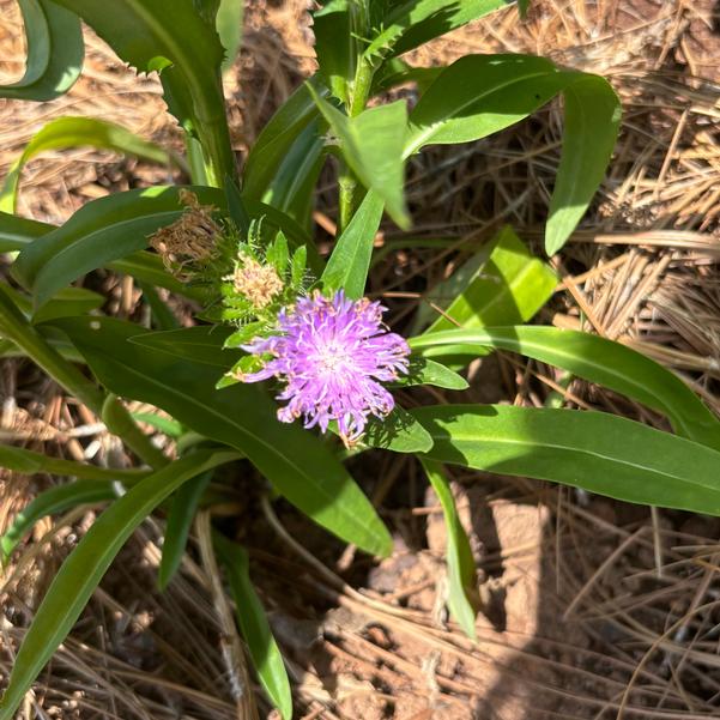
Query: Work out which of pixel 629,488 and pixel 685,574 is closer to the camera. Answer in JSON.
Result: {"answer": "pixel 629,488"}
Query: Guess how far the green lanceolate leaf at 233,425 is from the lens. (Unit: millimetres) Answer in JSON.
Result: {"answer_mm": 412}
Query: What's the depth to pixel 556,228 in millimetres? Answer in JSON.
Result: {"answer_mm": 418}
